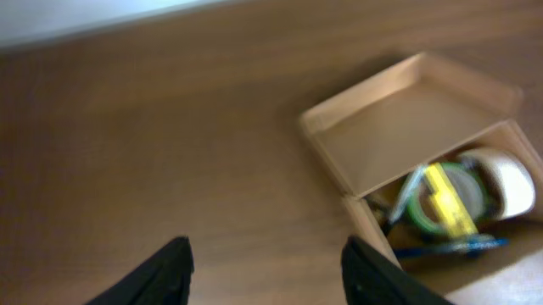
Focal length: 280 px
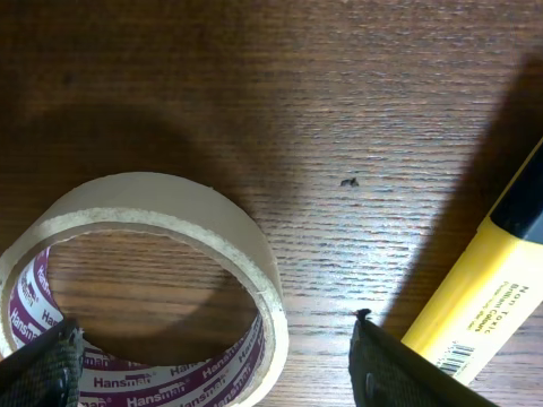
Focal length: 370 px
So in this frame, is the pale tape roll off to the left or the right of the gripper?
left
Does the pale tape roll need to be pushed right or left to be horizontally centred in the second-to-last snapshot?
left
